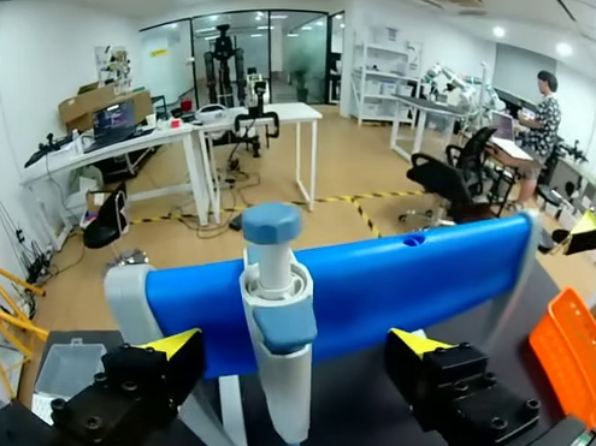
Between the spot at <314, 296> and the spot at <329, 397>, the one closer to the camera is the spot at <314, 296>.
In this image, the depth of the spot at <450, 177> is roughly 1.31 m.
In camera coordinates, the spot at <319, 268> has a depth of 0.11 m.
Looking through the camera, the spot at <355, 24> is about 3.32 m away.
Seen from the camera, the spot at <465, 196> lies at a depth of 1.26 m.
From the viewpoint of this photo, the spot at <254, 155> is 2.85 m away.
Measured in 3D, the distance from the spot at <355, 24> to the spot at <465, 196> is 3.85 m.
